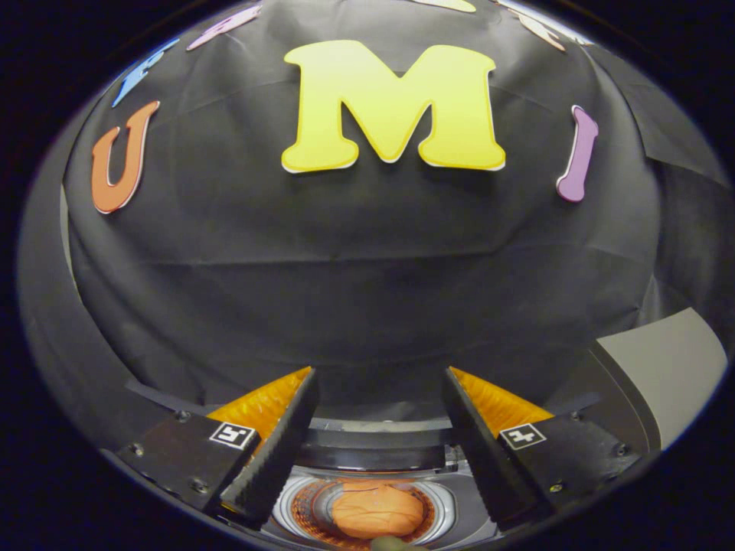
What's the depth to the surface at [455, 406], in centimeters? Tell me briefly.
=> The surface at [455, 406] is at a depth of 11.3 centimeters.
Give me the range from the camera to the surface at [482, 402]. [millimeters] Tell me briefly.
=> The surface at [482, 402] sits 102 millimeters from the camera.
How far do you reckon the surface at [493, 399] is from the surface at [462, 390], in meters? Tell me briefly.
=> The real-world distance between the surface at [493, 399] and the surface at [462, 390] is approximately 0.020 meters.
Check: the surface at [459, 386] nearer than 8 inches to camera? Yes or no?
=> yes
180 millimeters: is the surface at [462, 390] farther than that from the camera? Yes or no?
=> no
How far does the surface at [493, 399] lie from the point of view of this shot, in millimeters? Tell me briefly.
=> Seen from the camera, the surface at [493, 399] lies at a depth of 100 millimeters.
